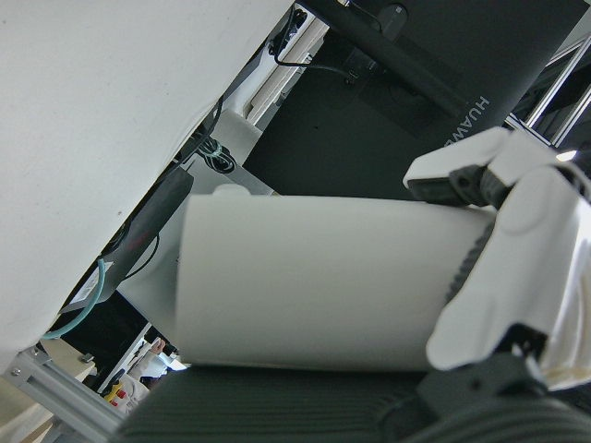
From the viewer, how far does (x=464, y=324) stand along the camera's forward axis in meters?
0.08

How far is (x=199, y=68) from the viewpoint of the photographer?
1.285 feet

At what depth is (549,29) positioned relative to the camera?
669mm

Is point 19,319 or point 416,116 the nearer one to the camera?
point 19,319

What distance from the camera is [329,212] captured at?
111 millimetres

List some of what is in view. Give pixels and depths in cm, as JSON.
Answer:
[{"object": "white cup", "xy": [314, 281], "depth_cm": 10.0}]

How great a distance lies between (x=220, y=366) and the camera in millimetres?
106

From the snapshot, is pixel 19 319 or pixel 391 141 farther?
pixel 391 141

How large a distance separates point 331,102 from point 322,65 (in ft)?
0.21

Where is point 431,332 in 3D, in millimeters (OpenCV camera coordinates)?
(32, 26, 101)

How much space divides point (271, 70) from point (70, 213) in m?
0.69

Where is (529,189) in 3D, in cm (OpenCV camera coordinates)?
(4.9, -0.7, 8.9)

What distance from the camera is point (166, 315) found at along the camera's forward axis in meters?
0.81

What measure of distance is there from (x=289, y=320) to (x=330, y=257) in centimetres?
1.8

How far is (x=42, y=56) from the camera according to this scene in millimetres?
214

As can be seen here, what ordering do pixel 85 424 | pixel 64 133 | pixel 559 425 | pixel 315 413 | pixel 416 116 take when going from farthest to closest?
pixel 416 116 > pixel 85 424 > pixel 64 133 > pixel 315 413 > pixel 559 425

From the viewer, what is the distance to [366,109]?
70.1 centimetres

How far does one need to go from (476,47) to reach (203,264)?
0.71 metres
